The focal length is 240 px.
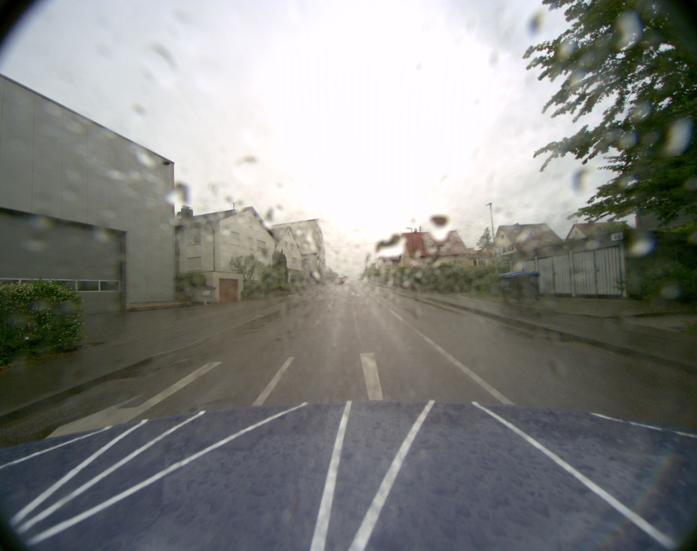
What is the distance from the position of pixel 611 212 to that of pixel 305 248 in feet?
186

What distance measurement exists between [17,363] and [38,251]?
11.6m

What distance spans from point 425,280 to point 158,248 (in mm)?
21331

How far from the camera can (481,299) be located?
43.7ft

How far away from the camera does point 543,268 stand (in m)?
11.2

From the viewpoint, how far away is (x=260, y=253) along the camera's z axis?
3135 cm

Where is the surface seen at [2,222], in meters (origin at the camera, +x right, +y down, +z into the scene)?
(-15.57, -2.48, 10.98)

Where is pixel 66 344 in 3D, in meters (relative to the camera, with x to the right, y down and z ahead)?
(-6.25, 1.45, 5.41)

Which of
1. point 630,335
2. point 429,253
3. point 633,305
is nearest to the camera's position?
point 630,335

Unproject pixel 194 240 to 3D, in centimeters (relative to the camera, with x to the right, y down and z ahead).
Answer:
(-1654, -407, 2609)

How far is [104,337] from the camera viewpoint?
25.1 ft

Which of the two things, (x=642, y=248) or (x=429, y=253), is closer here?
(x=642, y=248)

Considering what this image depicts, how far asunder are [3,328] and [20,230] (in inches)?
453

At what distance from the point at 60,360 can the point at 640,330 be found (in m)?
13.2

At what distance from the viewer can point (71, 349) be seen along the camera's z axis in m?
5.49

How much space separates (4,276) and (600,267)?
2446 centimetres

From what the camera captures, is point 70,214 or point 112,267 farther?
point 112,267

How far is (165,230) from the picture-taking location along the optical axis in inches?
694

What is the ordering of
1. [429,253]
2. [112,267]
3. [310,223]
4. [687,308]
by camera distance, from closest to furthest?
[687,308] < [112,267] < [429,253] < [310,223]

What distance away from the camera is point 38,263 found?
1194 cm

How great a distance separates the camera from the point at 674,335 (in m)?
5.24

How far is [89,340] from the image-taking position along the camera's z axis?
7.15m

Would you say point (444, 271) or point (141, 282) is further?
point (444, 271)
